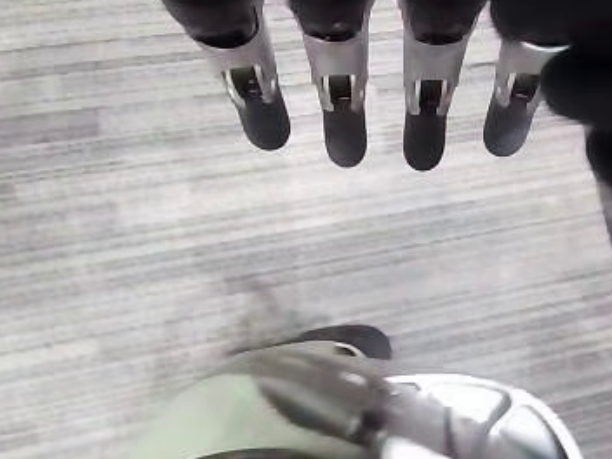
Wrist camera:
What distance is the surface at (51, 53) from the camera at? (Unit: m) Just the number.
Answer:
0.624
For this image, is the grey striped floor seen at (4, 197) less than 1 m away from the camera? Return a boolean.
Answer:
true
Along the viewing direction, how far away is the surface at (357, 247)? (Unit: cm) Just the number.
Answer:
59.8
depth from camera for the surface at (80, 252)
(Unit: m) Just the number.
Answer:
0.588
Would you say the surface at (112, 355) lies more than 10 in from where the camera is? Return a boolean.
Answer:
true
